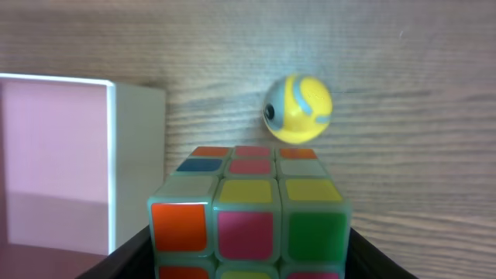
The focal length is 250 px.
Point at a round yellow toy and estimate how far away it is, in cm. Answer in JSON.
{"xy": [298, 100], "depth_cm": 18.9}
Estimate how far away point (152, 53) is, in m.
0.255
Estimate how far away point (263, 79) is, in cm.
24.6
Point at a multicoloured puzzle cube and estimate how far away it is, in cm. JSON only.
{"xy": [250, 208], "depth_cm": 6.6}
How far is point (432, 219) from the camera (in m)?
0.243
